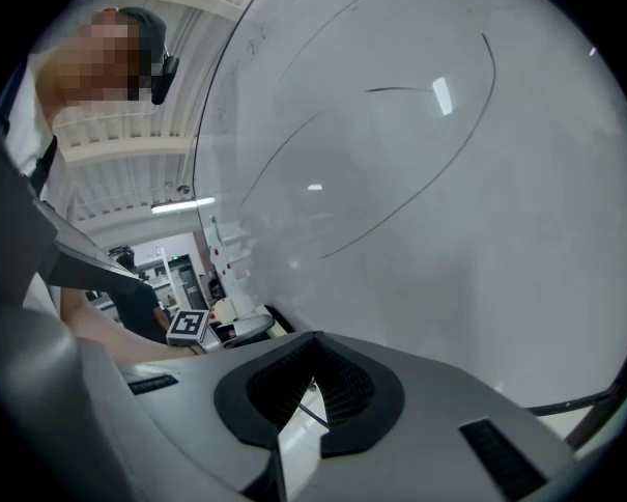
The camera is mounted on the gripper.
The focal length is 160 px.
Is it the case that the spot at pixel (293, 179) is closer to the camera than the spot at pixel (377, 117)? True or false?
False
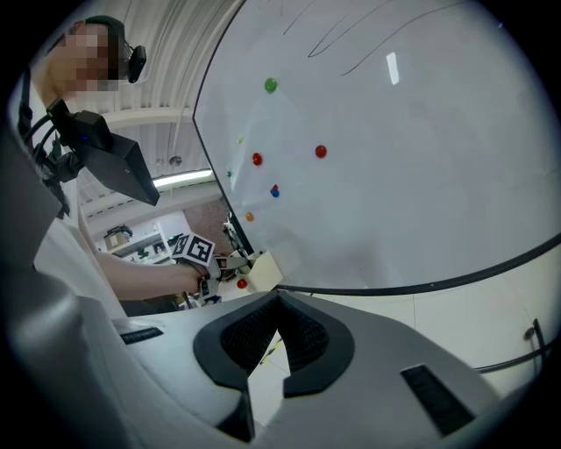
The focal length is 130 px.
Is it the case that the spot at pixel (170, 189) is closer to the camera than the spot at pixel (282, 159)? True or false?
False
